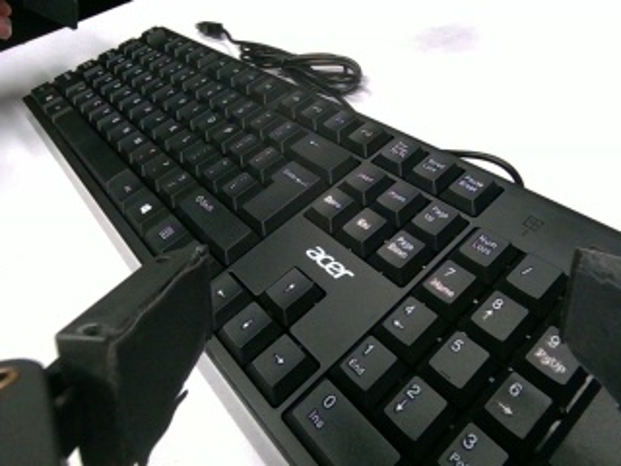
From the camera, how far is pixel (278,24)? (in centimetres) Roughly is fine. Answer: ~37 centimetres
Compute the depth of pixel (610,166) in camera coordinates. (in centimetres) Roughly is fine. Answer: ~17 centimetres
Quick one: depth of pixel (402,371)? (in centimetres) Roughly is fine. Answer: ~13 centimetres
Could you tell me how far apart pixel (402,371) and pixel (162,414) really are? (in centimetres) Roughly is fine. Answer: ~8 centimetres
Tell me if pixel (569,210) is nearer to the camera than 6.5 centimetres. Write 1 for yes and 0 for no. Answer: 0
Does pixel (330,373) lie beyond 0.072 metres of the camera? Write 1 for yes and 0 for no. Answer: 1
